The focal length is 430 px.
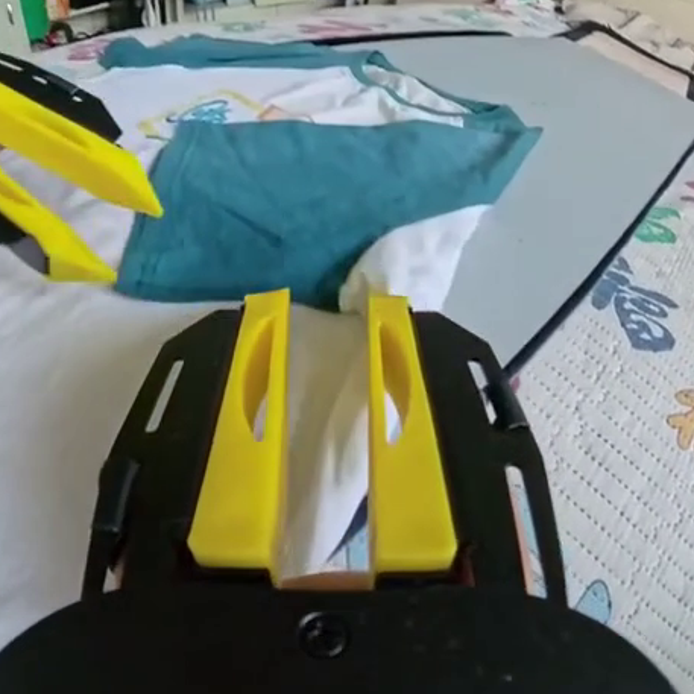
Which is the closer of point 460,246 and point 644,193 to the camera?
point 460,246

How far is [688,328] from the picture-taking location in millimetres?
397

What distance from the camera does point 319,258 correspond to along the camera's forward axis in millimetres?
359

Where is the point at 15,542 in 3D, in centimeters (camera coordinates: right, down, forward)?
(-20.5, 12.8, 20.6)

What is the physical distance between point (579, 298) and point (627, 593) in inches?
10.75

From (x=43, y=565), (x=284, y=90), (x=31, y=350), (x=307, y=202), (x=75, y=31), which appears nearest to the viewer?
(x=43, y=565)

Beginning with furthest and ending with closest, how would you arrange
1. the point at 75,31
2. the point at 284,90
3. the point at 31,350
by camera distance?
the point at 75,31 → the point at 284,90 → the point at 31,350

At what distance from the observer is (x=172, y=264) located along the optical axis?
34.0 cm

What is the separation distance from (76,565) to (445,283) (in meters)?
0.330

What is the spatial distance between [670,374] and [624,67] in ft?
5.223

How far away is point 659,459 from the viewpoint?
0.995 ft

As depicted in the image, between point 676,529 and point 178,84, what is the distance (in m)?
0.864

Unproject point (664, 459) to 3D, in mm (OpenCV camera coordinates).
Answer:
(269, 99, 303)

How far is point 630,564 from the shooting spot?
0.253 meters

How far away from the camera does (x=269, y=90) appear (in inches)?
23.39

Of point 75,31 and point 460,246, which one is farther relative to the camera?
point 75,31

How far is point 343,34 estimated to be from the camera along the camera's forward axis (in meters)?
0.939

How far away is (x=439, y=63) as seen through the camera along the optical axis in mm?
811

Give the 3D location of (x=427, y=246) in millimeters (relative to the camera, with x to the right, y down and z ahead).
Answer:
(69, -84, 352)

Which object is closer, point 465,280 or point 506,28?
point 465,280

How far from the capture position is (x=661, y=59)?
1.526 metres

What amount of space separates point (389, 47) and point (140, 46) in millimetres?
569

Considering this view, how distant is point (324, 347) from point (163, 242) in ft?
0.591
